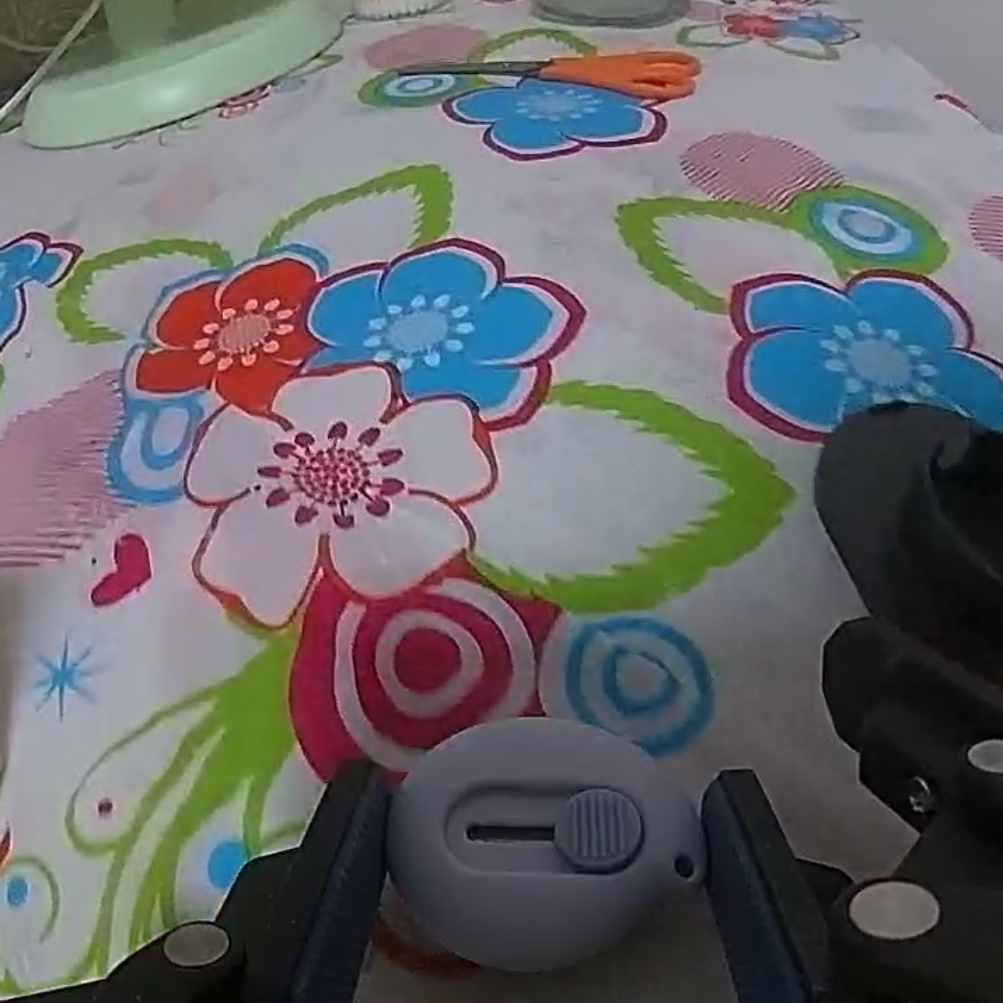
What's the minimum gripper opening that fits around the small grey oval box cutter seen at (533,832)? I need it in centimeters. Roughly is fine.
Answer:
4
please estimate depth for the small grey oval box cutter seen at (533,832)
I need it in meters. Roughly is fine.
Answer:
0.11
